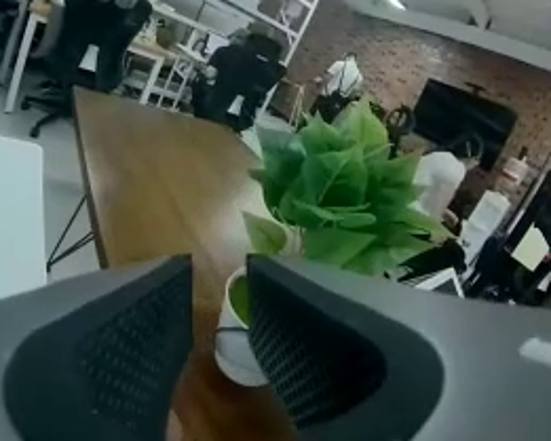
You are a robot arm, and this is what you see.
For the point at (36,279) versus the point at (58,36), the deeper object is the point at (58,36).
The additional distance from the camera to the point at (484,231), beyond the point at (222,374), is 3.07 m.
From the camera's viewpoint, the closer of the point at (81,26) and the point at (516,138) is the point at (81,26).
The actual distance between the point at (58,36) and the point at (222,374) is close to 1.97 m.
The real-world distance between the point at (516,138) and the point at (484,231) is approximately 1.16 m.
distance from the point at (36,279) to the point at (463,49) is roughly 5.23 m
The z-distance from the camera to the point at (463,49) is 3.88 m.
